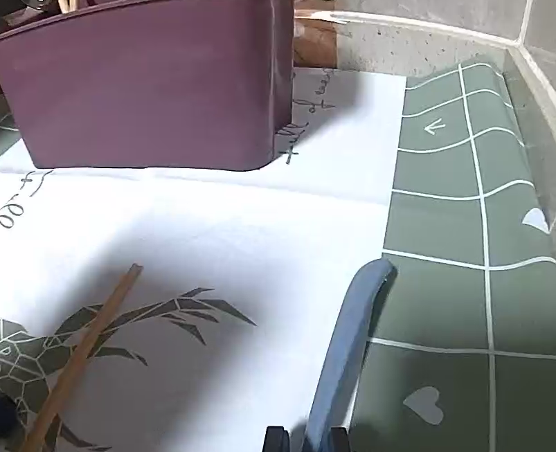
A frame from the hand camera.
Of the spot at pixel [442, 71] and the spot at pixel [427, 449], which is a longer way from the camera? the spot at pixel [442, 71]
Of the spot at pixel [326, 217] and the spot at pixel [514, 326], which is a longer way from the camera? the spot at pixel [326, 217]
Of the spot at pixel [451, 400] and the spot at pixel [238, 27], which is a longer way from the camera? the spot at pixel [238, 27]
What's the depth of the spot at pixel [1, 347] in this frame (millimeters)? 158 mm
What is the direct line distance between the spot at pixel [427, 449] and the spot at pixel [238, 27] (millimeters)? 187 mm
